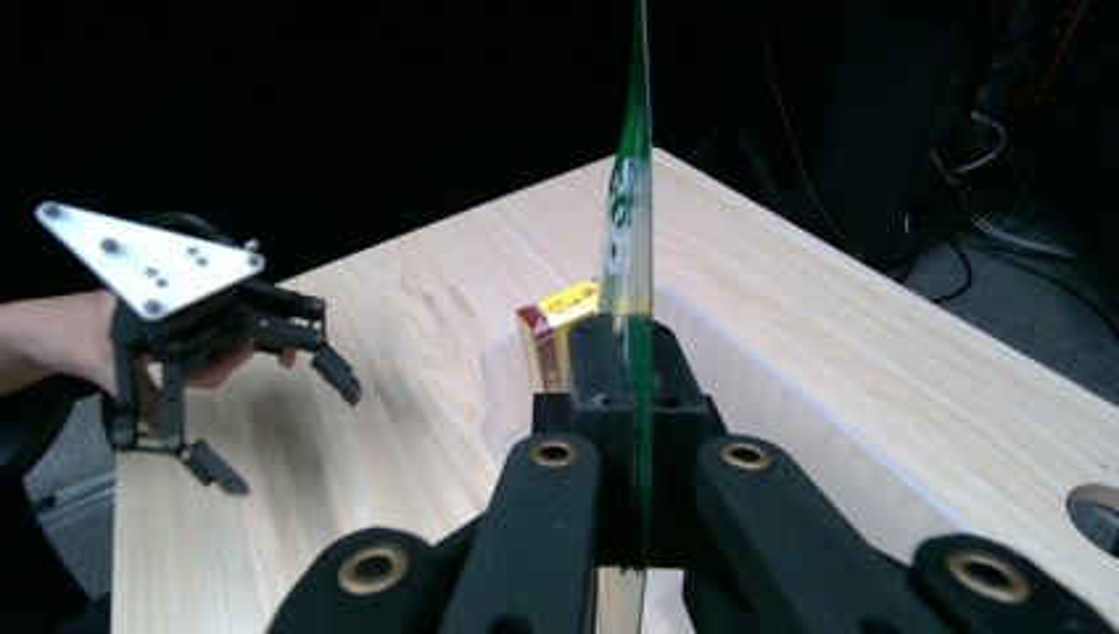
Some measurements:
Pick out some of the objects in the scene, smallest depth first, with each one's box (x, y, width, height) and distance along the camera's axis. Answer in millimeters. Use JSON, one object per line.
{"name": "yellow brown box", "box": [517, 280, 82, 114], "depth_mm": 304}
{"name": "translucent plastic bin", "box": [480, 288, 486, 343], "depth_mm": 334}

